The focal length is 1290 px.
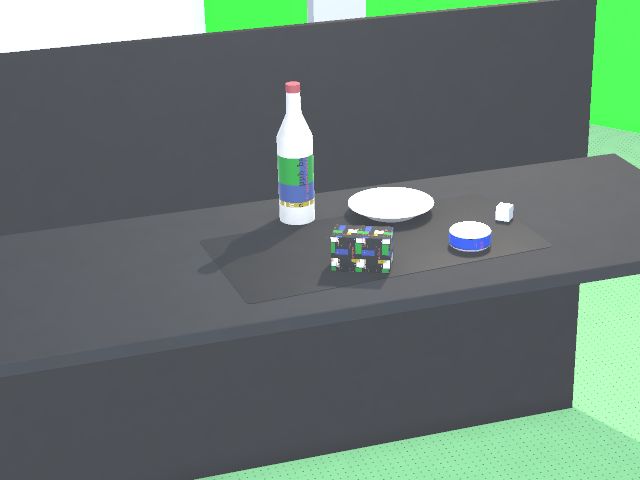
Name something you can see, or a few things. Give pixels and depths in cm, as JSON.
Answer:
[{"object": "cube", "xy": [504, 212], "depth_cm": 272.7}, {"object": "can", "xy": [470, 236], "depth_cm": 257.8}]

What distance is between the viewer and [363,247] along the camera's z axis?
2494 mm

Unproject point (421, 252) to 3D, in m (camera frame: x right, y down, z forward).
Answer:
(0.205, 0.025, 2.596)

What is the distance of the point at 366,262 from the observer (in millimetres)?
2506

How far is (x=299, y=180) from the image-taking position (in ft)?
8.876

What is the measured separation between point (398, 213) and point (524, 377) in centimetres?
90.3

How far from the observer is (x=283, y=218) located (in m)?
2.753

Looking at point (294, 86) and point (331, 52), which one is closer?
point (294, 86)

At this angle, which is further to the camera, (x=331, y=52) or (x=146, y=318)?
(x=331, y=52)

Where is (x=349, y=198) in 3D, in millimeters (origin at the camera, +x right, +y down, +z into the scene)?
(64, -91, 2813)

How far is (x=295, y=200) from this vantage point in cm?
272.2

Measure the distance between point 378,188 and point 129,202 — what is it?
1.885 feet

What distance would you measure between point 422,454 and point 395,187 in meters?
0.848

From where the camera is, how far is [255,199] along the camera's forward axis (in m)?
3.044

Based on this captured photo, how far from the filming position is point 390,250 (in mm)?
2495

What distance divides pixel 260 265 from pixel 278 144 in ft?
0.943

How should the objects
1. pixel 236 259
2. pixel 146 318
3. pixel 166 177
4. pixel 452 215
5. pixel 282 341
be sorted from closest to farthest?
1. pixel 146 318
2. pixel 236 259
3. pixel 452 215
4. pixel 166 177
5. pixel 282 341

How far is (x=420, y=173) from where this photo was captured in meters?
3.149
